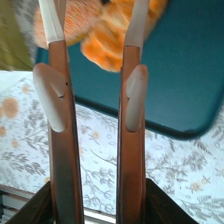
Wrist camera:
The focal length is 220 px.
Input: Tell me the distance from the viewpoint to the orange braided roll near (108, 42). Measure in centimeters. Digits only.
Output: 24.8
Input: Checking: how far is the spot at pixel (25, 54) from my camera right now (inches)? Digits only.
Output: 13.8
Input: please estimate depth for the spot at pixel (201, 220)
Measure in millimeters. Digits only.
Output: 286
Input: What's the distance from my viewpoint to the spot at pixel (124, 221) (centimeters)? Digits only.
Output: 7.6
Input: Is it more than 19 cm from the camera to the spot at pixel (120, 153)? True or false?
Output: False
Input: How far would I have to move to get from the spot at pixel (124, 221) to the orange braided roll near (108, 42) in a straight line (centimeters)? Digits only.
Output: 20.8
